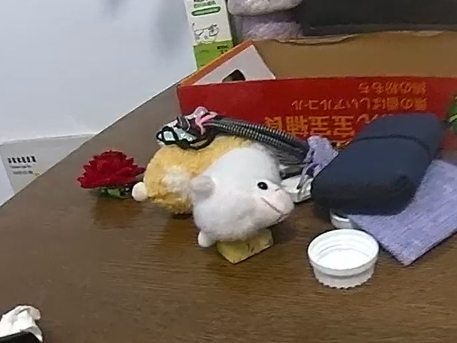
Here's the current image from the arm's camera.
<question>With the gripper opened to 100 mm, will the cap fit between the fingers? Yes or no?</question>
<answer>Yes.</answer>
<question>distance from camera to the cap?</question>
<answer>292 mm.</answer>
